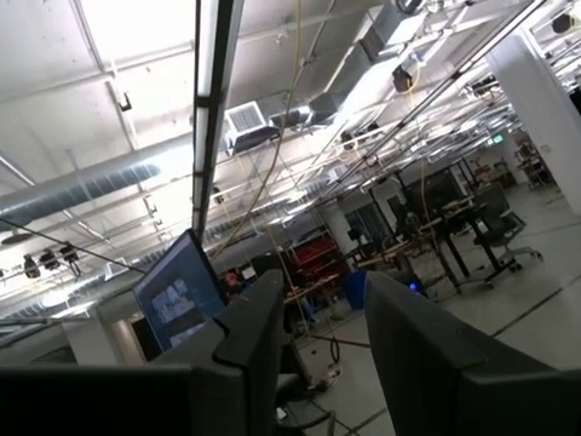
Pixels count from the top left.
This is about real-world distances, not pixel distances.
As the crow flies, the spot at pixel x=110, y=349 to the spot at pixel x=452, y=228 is 4.86m.
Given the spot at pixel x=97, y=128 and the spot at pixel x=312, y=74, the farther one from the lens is the spot at pixel x=312, y=74.
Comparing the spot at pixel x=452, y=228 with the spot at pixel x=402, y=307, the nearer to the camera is the spot at pixel x=402, y=307.
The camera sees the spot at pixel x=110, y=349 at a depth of 5.24m.
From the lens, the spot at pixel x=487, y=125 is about 5.90m away.
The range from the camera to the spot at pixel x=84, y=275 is 5.32m.
